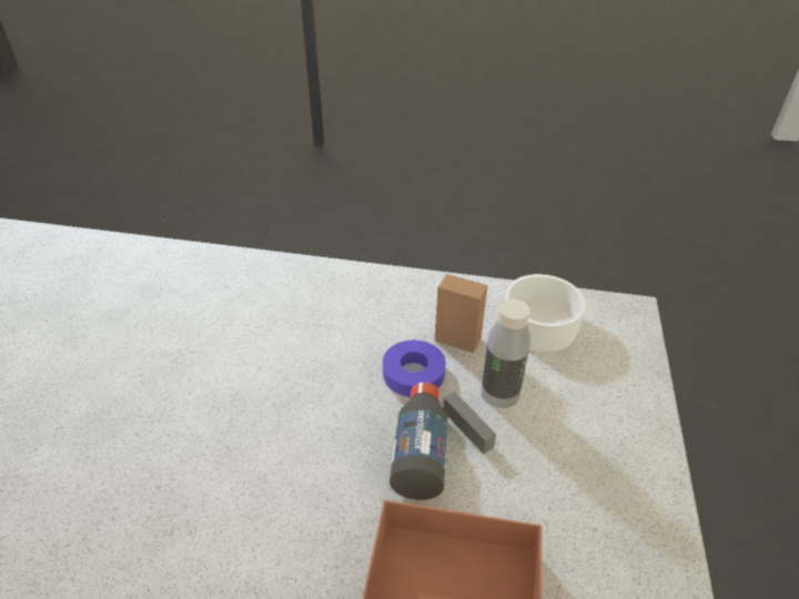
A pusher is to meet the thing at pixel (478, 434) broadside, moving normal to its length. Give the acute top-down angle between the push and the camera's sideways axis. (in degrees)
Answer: around 35°
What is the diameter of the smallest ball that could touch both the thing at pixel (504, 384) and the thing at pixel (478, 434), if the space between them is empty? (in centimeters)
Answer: around 3.2 centimeters
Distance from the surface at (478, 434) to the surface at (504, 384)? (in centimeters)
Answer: around 6.2 centimeters
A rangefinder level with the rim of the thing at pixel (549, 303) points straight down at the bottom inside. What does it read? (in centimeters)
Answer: around 3.8 centimeters
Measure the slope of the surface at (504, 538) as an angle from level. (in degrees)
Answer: around 90°
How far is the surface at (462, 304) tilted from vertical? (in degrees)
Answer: around 0°
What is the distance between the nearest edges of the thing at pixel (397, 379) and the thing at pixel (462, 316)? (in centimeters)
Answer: around 2.2 centimeters
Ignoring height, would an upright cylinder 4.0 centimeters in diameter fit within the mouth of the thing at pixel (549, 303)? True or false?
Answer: true
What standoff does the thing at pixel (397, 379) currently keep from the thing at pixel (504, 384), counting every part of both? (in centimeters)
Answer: around 4.2 centimeters
